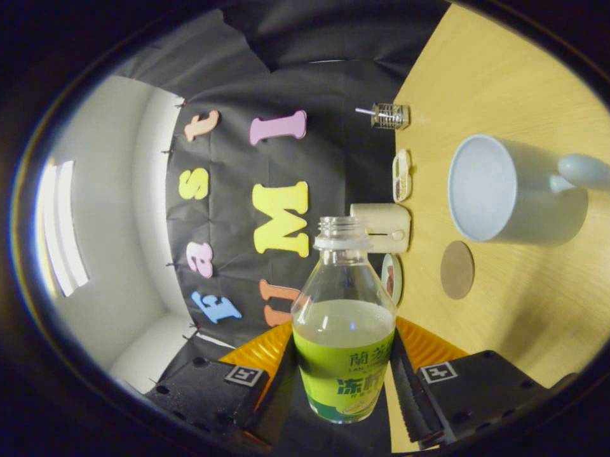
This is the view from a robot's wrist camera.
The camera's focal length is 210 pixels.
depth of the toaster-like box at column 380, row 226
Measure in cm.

47.8 centimeters

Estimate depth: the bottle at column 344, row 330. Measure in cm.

8.6 centimeters

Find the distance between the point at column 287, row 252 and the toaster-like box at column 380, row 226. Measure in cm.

52.5 centimeters

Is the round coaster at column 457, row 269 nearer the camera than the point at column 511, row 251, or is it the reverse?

the point at column 511, row 251

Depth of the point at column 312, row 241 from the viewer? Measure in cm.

86.3 centimeters

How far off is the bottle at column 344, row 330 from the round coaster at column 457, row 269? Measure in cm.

28.5 centimeters

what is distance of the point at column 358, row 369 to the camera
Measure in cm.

8.1 centimeters

